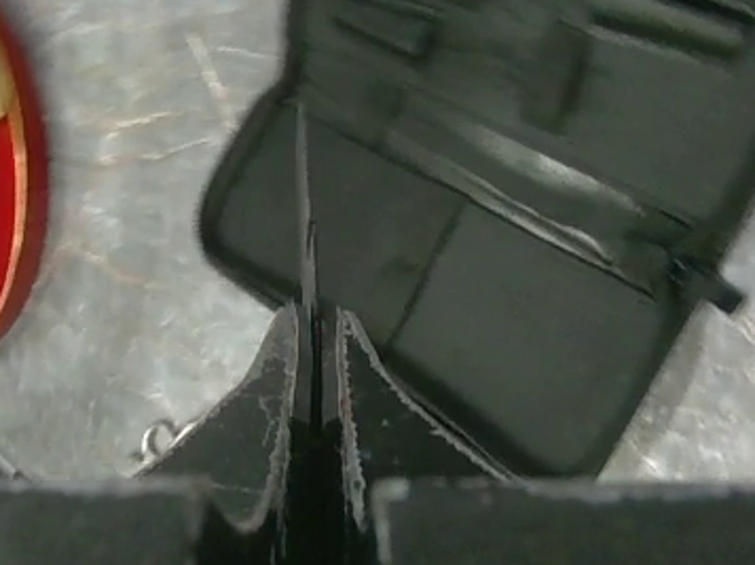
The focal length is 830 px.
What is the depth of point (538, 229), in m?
0.344
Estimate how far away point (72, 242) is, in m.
0.528
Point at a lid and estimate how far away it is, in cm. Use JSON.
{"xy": [550, 87], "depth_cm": 32.3}
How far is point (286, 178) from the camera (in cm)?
40.2
